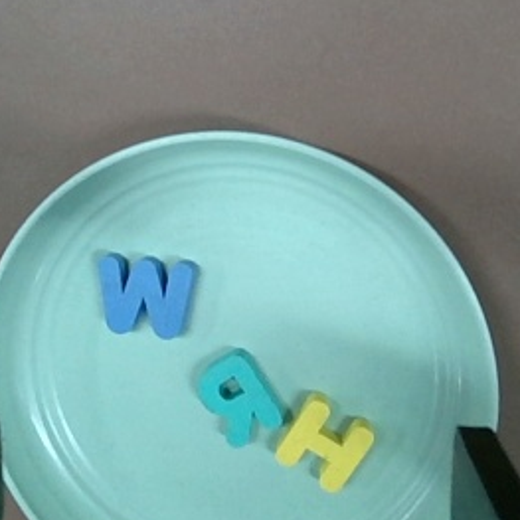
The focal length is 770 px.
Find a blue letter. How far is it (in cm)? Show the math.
Location: (137, 289)
Edge pixels: (104, 292), (189, 301)
Size in the image = √((189 − 104)² + (301 − 292)²) = 85 px
Actual size ≈ 3.4 cm
Distance from the camera = focal length × actual size ÷ size in the image = 770 × 3.4 ÷ 85 = 30.8 cm
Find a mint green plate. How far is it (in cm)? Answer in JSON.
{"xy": [325, 279], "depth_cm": 29.9}
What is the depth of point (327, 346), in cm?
30.3
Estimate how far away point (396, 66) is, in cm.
28.9
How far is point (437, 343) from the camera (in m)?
0.294
